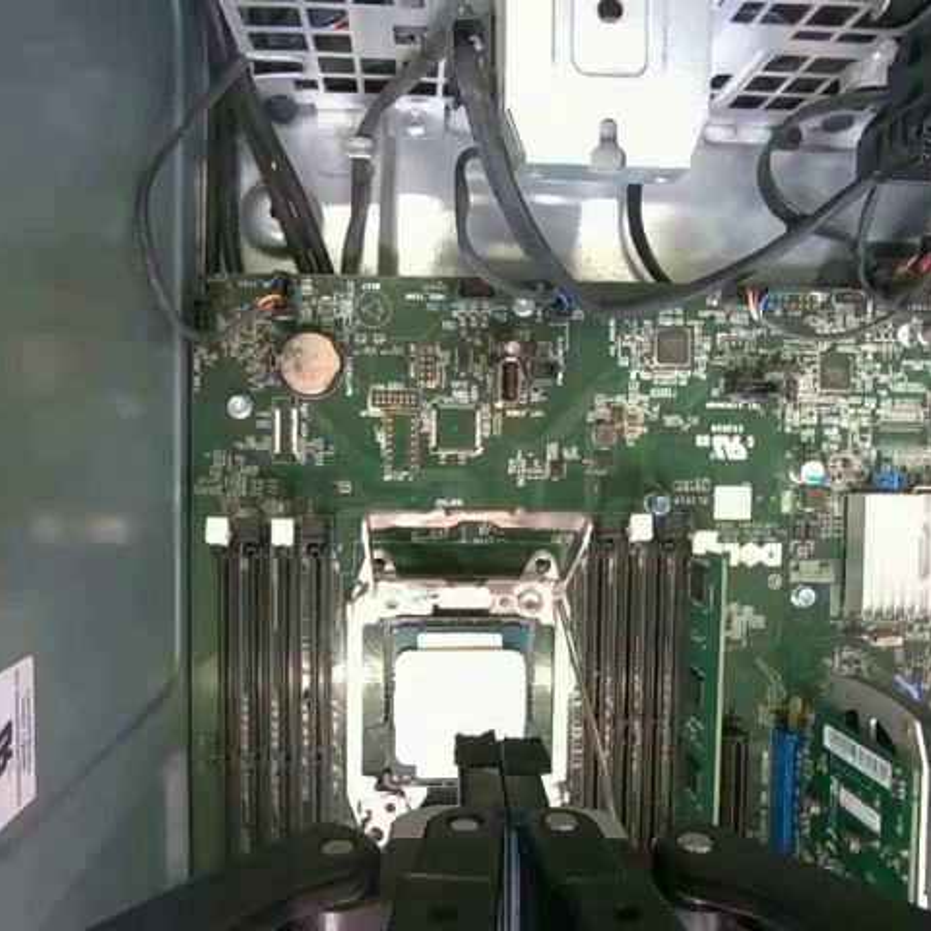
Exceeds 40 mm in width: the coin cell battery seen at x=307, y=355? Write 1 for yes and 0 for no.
0
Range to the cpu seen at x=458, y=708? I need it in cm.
approx. 25.7 cm
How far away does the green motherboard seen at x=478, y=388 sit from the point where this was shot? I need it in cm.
approx. 26.3 cm
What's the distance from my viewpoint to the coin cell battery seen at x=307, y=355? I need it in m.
approx. 0.253 m
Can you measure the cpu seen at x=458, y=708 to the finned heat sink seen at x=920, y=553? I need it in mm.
approx. 167 mm
